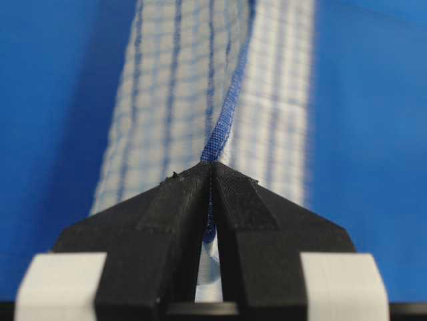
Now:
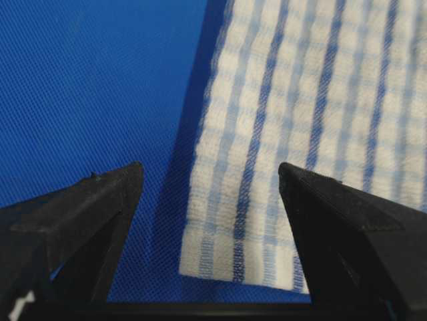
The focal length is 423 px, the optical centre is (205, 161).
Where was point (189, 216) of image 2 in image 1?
hidden
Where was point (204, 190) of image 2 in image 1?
hidden
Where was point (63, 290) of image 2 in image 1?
on the gripper
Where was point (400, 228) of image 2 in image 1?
on the gripper
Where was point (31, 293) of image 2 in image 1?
on the gripper
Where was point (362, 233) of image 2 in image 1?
on the gripper
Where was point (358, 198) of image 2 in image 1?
on the gripper
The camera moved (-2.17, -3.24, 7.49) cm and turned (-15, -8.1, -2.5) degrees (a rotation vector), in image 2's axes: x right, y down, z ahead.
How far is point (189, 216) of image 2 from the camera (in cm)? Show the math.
Same point in image 1: hidden, so can't triangulate
Depth: about 17.7 cm
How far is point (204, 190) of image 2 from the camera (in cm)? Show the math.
Same point in image 1: hidden, so can't triangulate
Depth: about 17.8 cm
